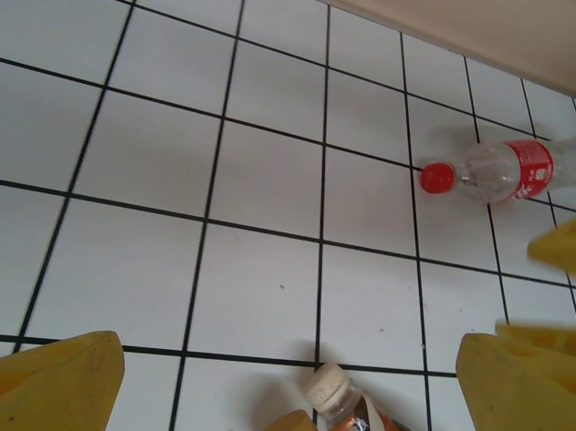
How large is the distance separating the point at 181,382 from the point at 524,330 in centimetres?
20.8

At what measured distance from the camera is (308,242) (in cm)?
30.9

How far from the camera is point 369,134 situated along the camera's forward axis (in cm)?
37.7

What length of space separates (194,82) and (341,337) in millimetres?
258

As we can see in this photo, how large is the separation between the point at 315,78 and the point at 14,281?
316 millimetres

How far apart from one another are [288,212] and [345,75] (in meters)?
0.184

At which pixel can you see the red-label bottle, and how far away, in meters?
[507, 172], 0.355 meters

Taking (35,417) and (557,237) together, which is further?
(557,237)

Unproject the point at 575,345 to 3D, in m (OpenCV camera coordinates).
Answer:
(0.131, 0.059, 0.163)

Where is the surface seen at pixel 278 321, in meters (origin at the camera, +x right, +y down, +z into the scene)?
(-0.007, 0.081, 0.277)

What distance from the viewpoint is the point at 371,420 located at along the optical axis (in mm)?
235

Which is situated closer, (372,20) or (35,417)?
(35,417)

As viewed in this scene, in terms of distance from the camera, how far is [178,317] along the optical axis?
0.833ft

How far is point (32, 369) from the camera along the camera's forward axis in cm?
7.0

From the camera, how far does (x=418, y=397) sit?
0.956ft

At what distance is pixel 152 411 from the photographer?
0.229m

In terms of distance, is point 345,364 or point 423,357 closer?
point 345,364

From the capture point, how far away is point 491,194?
376mm
